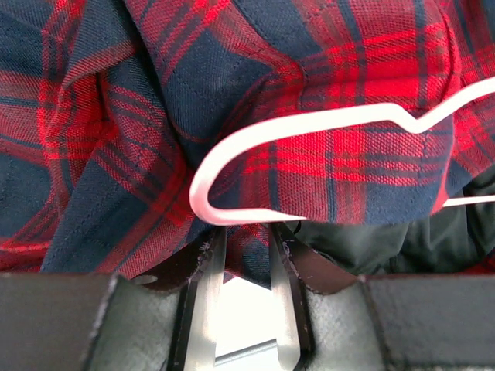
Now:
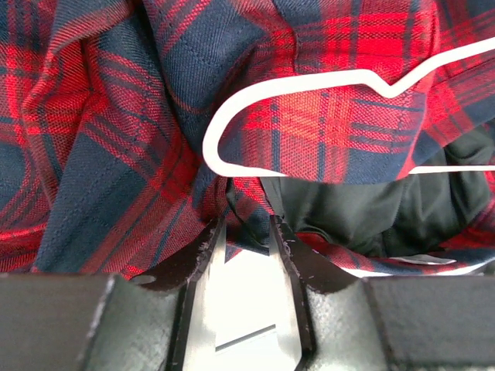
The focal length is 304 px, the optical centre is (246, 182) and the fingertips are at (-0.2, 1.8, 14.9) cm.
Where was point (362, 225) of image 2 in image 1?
[368, 251]
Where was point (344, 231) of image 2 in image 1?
[350, 256]
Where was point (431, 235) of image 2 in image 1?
[444, 262]
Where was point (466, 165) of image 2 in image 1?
[488, 194]
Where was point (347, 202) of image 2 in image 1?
[354, 229]
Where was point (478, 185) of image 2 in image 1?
[493, 216]
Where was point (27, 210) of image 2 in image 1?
[47, 225]
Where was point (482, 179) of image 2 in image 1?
out of view
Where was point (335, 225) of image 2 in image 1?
[340, 250]
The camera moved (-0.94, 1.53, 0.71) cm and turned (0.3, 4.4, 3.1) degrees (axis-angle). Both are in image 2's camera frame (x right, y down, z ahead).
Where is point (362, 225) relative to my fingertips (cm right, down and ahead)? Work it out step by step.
In image 1: (368, 251)
Lens distortion: small
Corrected for the turn = (368, 251) rotated by (-0.3, -4.4, -3.1) degrees = (345, 245)
Parallax in y = 245 - 225 = 20 px
Pixels from centre = 245 - 182 = 63 px
Depth = (focal length * move down - pixels from centre * move ahead) / parallax = (304 * 1.53 - 63 * 0.71) / 20 = (465.12 - 44.73) / 20 = 420.39 / 20 = 21.0 cm
Right of the camera = (x - centre x) * depth / focal length = (362 - 246) * 21.0 / 304 = 8.0 cm
Down from the camera = (y - centre y) * depth / focal length = (225 - 182) * 21.0 / 304 = 3.0 cm
Offset = (right, down, depth) - fingertips = (8.0, 3.0, 21.0) - (-0.2, 1.8, 14.9) = (8.2, 1.2, 6.1) cm
Between the fingers? no
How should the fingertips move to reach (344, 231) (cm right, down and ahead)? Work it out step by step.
In image 1: (350, 256)
Lens distortion: small
Corrected for the turn = (350, 256) rotated by (-0.3, -4.4, -3.1) degrees = (328, 251)
Parallax in y = 251 - 231 = 20 px
Pixels from centre = 251 - 182 = 69 px
Depth = (focal length * move down - pixels from centre * move ahead) / parallax = (304 * 1.53 - 69 * 0.71) / 20 = (465.12 - 48.99) / 20 = 416.13 / 20 = 20.8 cm
Right of the camera = (x - centre x) * depth / focal length = (344 - 246) * 20.8 / 304 = 6.7 cm
Down from the camera = (y - centre y) * depth / focal length = (231 - 182) * 20.8 / 304 = 3.4 cm
Offset = (right, down, depth) - fingertips = (6.7, 3.4, 20.8) - (-0.2, 1.8, 14.9) = (6.9, 1.6, 5.9) cm
Between the fingers? no
